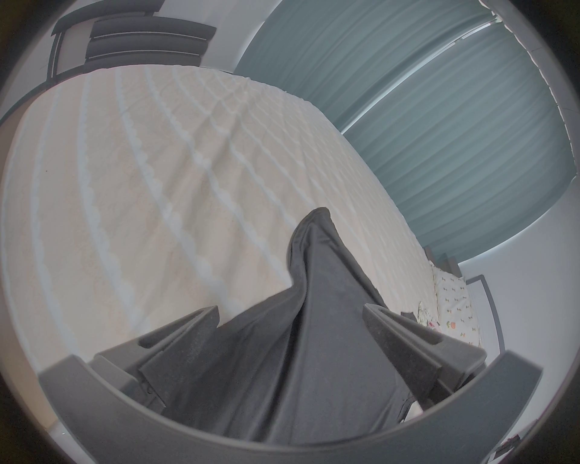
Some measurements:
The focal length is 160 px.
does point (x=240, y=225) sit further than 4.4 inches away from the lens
yes
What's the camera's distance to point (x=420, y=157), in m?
0.992 meters
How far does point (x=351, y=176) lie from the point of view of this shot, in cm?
57.4 centimeters
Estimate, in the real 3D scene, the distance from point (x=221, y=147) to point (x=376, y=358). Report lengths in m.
0.465 meters
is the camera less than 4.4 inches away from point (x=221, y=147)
no
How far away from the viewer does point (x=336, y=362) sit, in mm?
174 millimeters
